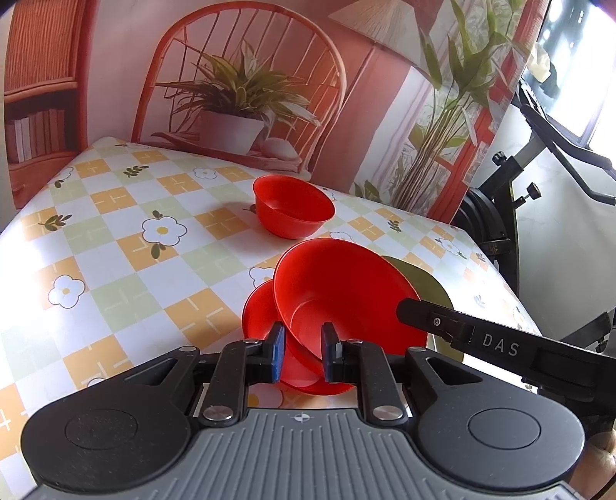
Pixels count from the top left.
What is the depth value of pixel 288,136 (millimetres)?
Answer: 611 mm
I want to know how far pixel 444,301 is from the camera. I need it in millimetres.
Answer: 346 mm
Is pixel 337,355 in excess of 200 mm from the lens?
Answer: no
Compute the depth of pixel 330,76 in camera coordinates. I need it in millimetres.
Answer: 513 mm
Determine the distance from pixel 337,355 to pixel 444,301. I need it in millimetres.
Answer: 296 mm
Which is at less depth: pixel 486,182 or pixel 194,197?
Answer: pixel 194,197
